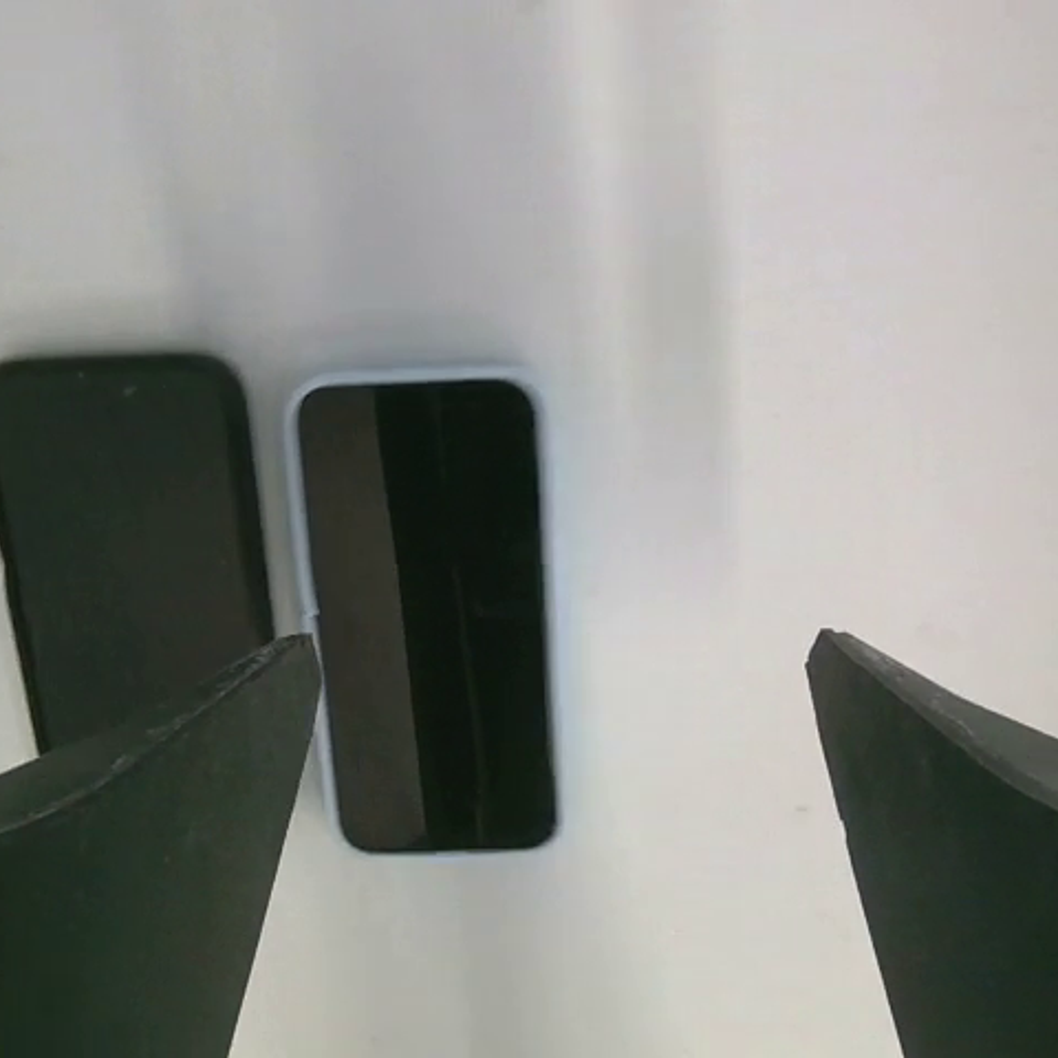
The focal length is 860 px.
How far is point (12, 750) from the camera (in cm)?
26.9
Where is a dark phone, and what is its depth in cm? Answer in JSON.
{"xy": [120, 468], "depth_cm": 24.0}
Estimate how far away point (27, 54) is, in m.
0.224
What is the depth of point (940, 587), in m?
0.261
